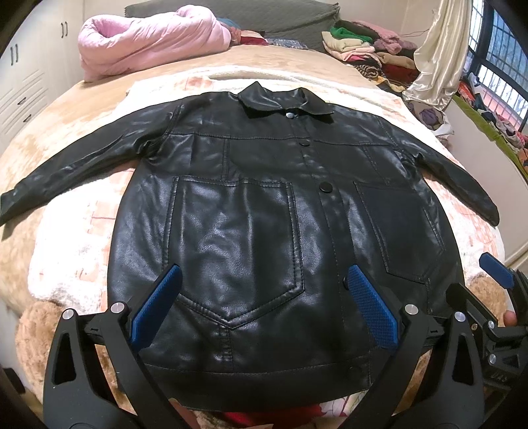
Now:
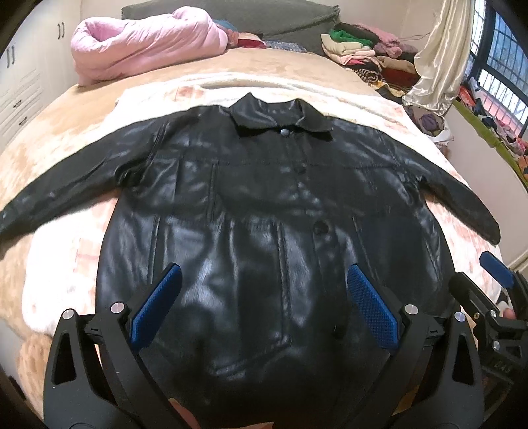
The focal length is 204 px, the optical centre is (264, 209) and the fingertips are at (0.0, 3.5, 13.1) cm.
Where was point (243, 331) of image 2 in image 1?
[257, 277]
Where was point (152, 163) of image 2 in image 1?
[168, 137]
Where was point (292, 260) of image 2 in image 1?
[301, 213]
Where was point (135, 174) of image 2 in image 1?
[153, 145]
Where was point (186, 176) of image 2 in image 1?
[201, 148]
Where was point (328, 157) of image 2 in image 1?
[331, 136]
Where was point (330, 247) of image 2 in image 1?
[335, 204]
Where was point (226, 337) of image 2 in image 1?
[241, 282]
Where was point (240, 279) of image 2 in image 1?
[254, 228]
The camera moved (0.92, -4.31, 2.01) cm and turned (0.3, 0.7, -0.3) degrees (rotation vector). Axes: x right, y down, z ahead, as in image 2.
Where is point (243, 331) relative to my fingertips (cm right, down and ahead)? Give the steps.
Match in image 1: (257, 277)
Lens distortion: too large to triangulate
Depth ≈ 14.7 cm
Right of the camera ≈ -1.7 cm
Down from the camera ≈ 10.2 cm
From the fingertips = (right, down, depth) - fingertips = (-1.7, 10.2, 14.7) - (0.0, 3.5, 13.1) = (-1.7, 6.7, 1.6) cm
Between the fingers? no
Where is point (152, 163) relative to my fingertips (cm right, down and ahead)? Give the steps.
Match in image 1: (168, 137)
Lens distortion: too large to triangulate
Depth ≈ 24.5 cm
Right of the camera ≈ -15.4 cm
Down from the camera ≈ -6.3 cm
From the fingertips = (right, down, depth) - fingertips = (-15.4, -6.3, 24.5) - (0.0, 3.5, 13.1) = (-15.4, -9.8, 11.4) cm
Between the fingers? no
